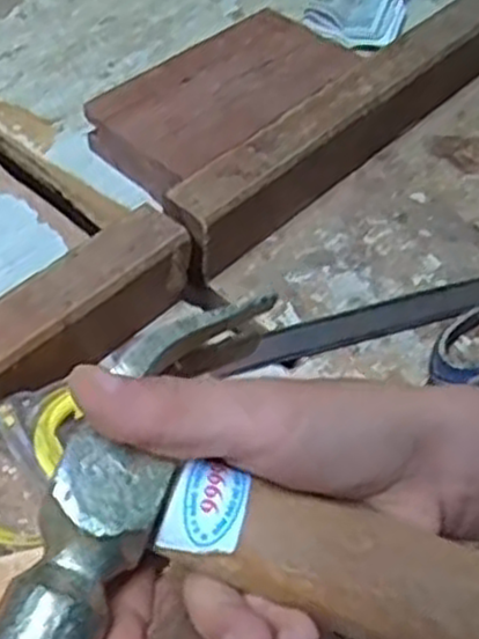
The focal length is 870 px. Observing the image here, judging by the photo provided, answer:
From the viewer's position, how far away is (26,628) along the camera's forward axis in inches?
8.08

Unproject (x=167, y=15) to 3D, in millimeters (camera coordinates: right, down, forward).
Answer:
(-55, -230, 656)

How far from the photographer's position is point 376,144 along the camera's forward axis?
21.41 inches

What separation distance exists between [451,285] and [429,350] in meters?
0.05

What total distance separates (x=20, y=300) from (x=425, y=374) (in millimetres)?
202

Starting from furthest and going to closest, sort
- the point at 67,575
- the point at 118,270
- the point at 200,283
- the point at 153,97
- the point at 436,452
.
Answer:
the point at 153,97 → the point at 200,283 → the point at 118,270 → the point at 436,452 → the point at 67,575

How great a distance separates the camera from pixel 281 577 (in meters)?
0.23

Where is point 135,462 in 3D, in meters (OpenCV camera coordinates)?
(-0.028, 0.038, 0.230)

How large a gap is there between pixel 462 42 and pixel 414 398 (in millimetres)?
380

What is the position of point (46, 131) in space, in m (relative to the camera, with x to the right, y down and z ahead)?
(-0.125, -0.122, 0.560)

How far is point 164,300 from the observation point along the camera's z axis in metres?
0.45

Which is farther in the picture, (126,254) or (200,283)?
(200,283)

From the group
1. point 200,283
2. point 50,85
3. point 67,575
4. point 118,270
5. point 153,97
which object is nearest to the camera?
point 67,575

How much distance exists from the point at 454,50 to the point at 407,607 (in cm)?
42.5

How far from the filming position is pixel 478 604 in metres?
0.23

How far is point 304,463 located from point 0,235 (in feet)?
1.04

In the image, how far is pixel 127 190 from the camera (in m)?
0.52

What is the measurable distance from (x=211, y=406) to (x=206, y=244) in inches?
9.34

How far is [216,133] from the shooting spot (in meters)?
0.52

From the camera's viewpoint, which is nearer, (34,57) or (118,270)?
(118,270)

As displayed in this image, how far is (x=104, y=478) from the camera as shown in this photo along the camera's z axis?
0.23 metres

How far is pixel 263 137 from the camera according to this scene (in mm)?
491

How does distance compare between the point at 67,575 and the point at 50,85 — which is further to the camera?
the point at 50,85
